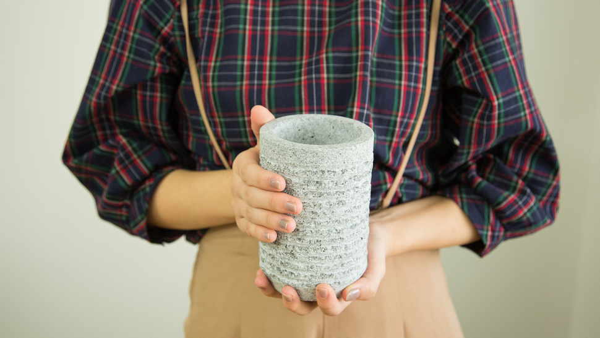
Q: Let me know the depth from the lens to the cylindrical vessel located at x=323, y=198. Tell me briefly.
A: I'd say 0.627 metres.
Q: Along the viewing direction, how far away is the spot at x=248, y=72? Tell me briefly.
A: It's about 0.824 metres away.
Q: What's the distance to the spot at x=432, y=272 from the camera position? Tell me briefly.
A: Approximately 0.883 metres.
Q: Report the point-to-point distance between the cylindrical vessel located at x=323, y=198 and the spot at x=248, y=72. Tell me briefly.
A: Close to 0.257 metres.
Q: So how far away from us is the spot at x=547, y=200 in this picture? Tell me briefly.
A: I'd say 0.906 metres.
